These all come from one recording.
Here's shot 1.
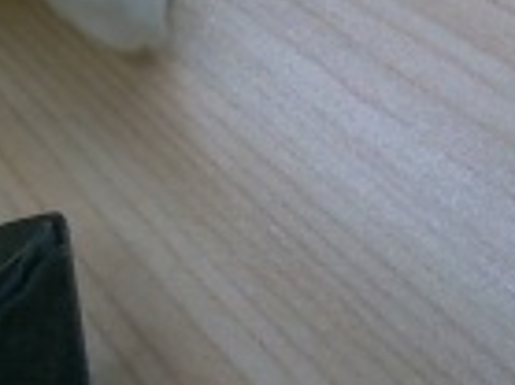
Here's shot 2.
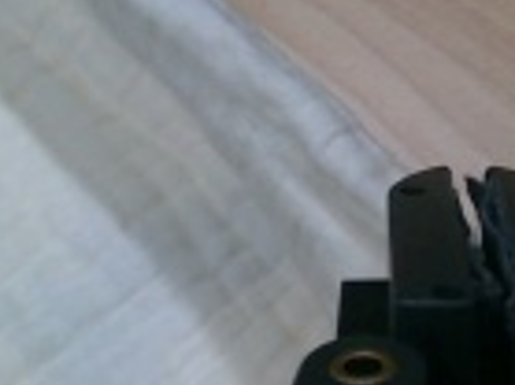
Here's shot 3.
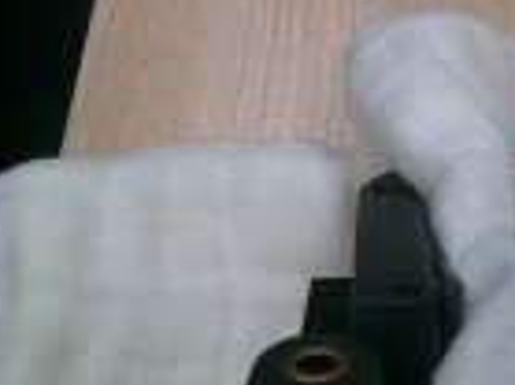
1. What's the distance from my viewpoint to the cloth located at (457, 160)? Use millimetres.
89
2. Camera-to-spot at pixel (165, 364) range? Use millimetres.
93
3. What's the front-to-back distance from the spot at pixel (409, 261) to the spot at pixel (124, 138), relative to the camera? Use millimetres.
59
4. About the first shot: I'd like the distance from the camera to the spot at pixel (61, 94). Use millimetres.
119
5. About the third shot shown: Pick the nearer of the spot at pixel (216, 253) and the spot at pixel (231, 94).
spot at pixel (216, 253)
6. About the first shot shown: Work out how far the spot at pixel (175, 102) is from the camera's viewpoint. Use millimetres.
115
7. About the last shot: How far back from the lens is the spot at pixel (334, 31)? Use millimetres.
136
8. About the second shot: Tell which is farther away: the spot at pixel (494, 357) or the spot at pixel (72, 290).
spot at pixel (72, 290)
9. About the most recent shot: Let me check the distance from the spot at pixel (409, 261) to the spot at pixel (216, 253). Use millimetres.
27
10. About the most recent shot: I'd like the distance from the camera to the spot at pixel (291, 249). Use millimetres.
96
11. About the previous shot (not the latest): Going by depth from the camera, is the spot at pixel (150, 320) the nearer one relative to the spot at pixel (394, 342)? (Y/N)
N
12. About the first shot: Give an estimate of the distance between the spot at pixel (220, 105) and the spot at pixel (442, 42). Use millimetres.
33
